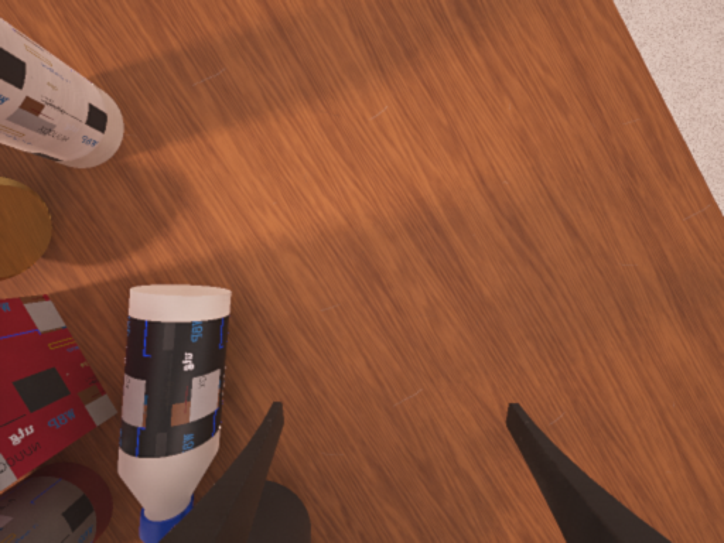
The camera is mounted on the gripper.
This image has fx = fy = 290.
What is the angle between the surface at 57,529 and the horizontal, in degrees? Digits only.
90

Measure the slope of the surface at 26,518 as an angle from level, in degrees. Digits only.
90

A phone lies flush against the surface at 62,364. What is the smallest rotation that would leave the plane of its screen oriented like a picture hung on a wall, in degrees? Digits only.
0

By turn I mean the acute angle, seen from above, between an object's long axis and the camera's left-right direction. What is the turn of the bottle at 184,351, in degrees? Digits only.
85

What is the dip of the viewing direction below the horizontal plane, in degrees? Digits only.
86

